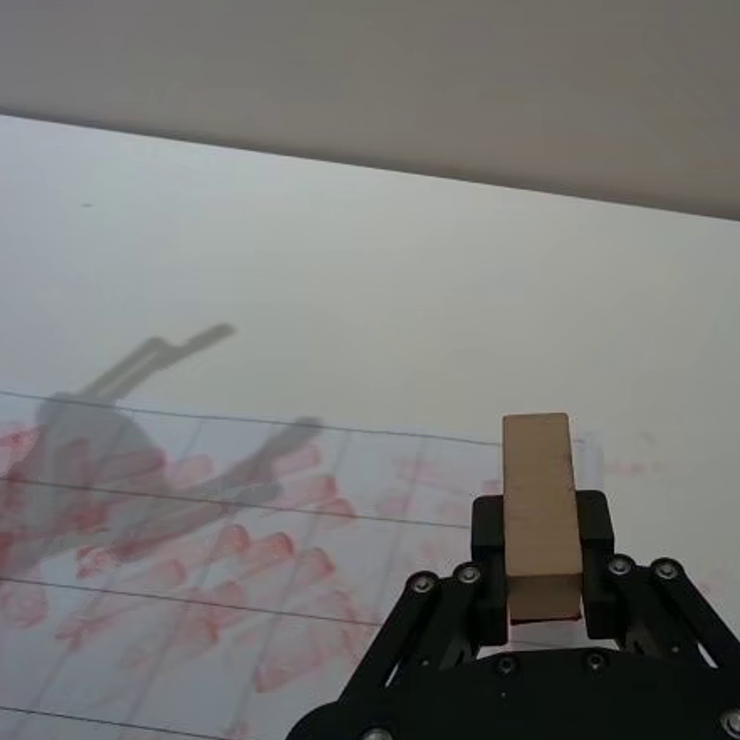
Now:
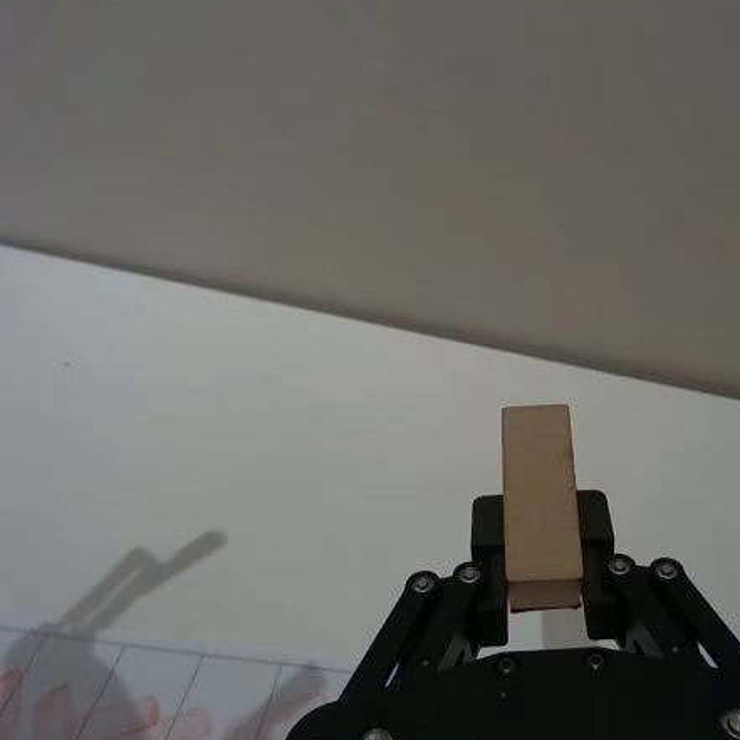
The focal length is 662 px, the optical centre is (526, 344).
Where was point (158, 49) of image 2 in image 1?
out of view
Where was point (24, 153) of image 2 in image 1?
[27, 15]
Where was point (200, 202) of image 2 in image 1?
[196, 54]
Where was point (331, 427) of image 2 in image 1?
[323, 240]
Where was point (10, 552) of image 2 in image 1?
[32, 343]
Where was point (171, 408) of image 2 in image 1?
[174, 230]
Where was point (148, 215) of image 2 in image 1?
[149, 74]
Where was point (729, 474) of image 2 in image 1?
[702, 268]
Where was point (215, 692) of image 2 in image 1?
[216, 442]
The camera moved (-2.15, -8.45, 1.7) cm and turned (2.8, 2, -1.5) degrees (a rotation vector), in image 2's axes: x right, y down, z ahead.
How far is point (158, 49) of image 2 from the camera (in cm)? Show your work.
Match in image 1: out of view, so can't triangulate
Depth by eye ~ 35.5 cm
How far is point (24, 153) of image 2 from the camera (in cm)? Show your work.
Match in image 1: (27, 15)
Lens distortion: too large to triangulate
Depth by eye ~ 41.8 cm
